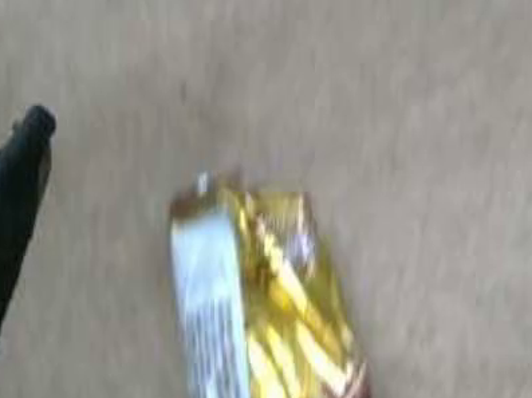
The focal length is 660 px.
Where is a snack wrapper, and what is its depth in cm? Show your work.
Location: (276, 374)
Opposite edges: (189, 390), (364, 362)
Size in pixels = sqrt((364 - 189)**2 + (390 - 362)**2) = 177 px
True size ~ 6.6 cm
Distance from the camera = focal length * true size / size in pixels = 660 * 6.6 / 177 = 24.6 cm
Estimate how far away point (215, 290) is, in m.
0.257
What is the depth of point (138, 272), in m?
0.268
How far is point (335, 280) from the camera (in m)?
0.268
